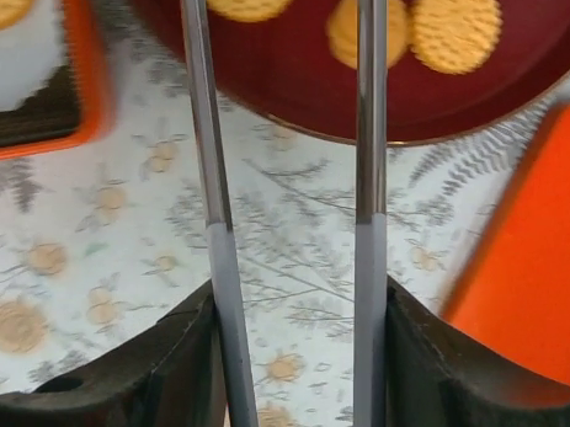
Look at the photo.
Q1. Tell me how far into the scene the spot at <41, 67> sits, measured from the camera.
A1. ~24.4 cm

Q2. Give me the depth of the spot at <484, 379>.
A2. ~7.5 cm

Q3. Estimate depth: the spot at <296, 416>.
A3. ~30.8 cm

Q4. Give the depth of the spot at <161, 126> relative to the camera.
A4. ~27.0 cm

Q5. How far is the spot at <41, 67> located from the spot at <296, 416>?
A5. ~22.7 cm

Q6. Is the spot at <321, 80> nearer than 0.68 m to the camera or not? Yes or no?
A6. yes

